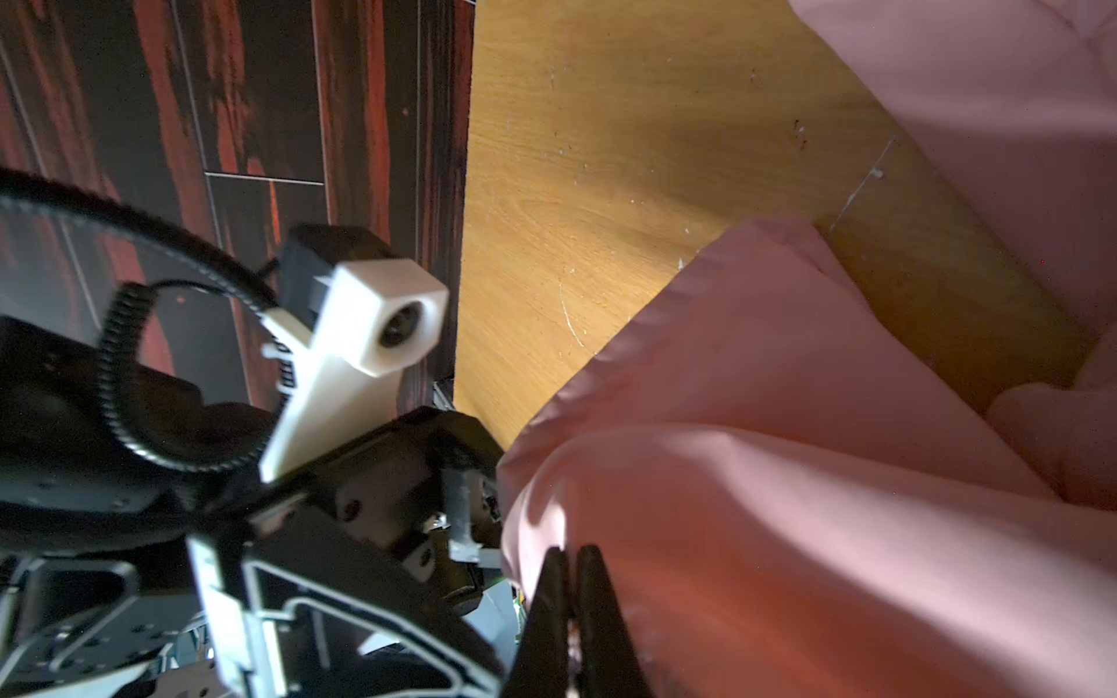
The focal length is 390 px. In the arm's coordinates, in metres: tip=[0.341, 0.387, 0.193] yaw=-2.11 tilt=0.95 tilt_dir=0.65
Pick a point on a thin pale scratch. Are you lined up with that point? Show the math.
Thin pale scratch: at (893, 139)
Going straight down, the gripper lands at: (841, 411)
Error right in the image ≈ 0.011 m
Error up in the image ≈ 0.124 m
Image right, in the arm's axes = (cos(yaw), sin(yaw)) = (cos(-2.11), sin(-2.11)) = (-0.513, -0.858)
Image up, in the arm's axes = (-sin(yaw), cos(yaw)) = (0.858, -0.513)
Move = error right × image right + error up × image up = 0.011 × (-0.513, -0.858) + 0.124 × (0.858, -0.513) = (0.101, -0.073) m
Target = tip + move = (0.341, 0.387) + (0.101, -0.073) = (0.442, 0.314) m
Distance to move = √(0.101² + (-0.073)²) = 0.125 m
Lined up (within 0.02 m)? 0.125 ≥ 0.02, so no
